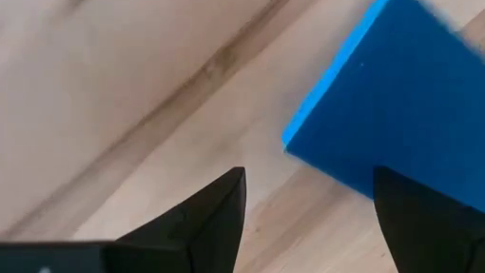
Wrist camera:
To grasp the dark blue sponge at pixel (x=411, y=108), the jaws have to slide right.
